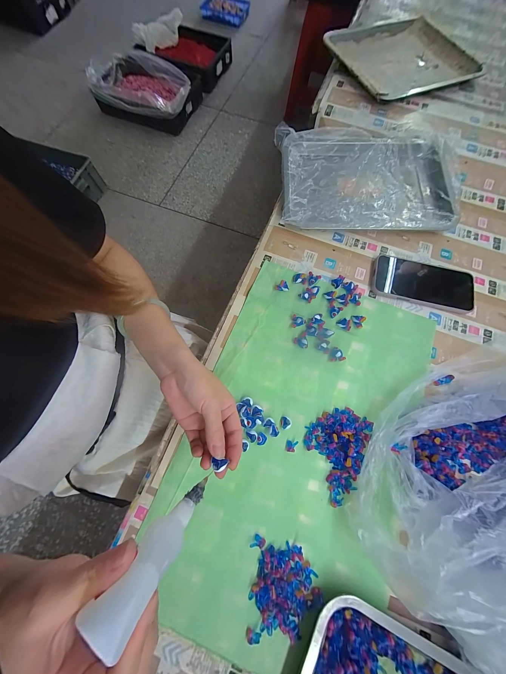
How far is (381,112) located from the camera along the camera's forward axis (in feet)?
1.518

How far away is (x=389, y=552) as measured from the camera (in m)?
0.235

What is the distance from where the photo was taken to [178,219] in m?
1.392

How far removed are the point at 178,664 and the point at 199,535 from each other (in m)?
0.122

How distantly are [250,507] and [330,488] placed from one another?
0.107 m

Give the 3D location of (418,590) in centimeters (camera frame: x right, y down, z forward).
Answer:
(16.1, 24.6, 21.3)

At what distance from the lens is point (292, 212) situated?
386 mm

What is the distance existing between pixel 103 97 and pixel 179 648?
9.465 ft

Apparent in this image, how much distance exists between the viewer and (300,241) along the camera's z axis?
0.396m

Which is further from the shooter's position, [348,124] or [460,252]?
[348,124]

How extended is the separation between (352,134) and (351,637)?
761mm

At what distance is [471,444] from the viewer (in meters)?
0.309

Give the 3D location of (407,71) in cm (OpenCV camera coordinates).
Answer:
(37.0, -63.7, 52.5)

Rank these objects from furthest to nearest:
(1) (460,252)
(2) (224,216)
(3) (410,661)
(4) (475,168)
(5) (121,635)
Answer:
(2) (224,216) > (4) (475,168) > (1) (460,252) > (3) (410,661) > (5) (121,635)

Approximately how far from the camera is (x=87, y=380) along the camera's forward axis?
0.883 feet

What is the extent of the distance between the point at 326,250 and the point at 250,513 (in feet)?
1.371

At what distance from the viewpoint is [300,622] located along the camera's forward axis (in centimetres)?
25.3

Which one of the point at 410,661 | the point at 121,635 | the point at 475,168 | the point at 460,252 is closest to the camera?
the point at 121,635

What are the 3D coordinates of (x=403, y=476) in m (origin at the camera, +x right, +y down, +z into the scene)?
(0.179, 0.166, 0.261)

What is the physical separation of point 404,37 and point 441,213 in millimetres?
592

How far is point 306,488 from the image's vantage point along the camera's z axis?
289 millimetres

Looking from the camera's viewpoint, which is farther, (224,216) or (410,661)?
(224,216)

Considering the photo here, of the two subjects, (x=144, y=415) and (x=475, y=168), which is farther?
(x=475, y=168)
